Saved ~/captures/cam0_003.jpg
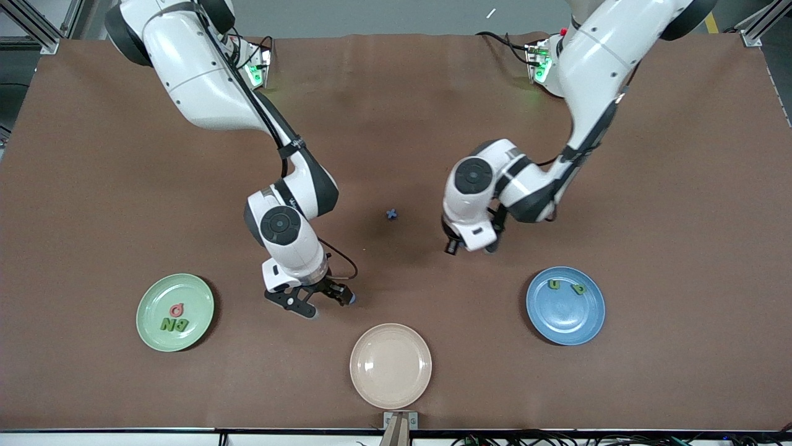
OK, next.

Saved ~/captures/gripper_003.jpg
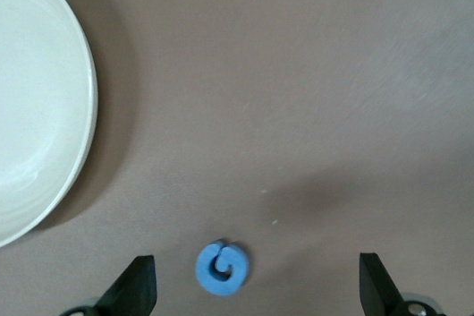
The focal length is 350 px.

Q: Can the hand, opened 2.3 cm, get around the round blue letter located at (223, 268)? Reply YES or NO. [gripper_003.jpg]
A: NO
